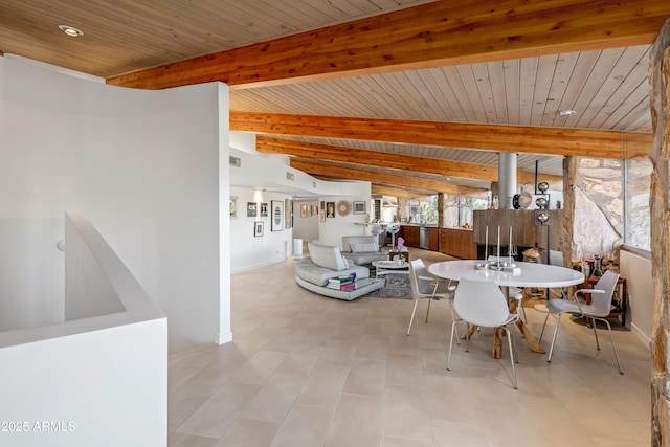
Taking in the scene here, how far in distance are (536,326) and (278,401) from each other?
344 cm

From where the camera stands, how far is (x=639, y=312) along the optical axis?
3.89 meters

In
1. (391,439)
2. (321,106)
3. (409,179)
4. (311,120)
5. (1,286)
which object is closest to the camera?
(391,439)

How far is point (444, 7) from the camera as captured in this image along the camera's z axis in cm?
257

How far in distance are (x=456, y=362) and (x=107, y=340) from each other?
2979 millimetres

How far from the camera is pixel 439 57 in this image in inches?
101

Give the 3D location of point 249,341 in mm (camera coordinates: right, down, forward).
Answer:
(-932, 1293, 3727)

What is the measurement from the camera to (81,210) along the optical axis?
3.49 meters

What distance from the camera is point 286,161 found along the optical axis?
34.2 ft

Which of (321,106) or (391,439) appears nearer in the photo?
(391,439)

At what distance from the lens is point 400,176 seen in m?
11.4

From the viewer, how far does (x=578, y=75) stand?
294cm

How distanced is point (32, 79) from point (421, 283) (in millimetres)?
4509

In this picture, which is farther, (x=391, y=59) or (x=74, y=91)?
(x=74, y=91)

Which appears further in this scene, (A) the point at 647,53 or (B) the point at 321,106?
(B) the point at 321,106

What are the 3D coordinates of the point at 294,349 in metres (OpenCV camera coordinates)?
(-0.42, 1.30, 3.52)

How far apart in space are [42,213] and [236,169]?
2.90 meters

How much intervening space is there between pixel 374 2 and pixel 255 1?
2.95 ft

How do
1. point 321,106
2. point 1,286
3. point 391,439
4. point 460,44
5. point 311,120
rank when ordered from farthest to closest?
point 311,120
point 321,106
point 1,286
point 460,44
point 391,439

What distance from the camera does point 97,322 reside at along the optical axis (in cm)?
113

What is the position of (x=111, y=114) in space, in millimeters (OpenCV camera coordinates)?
(-2384, -1161, 3637)

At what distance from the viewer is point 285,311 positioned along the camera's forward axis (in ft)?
16.2

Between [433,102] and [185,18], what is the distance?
8.74 feet
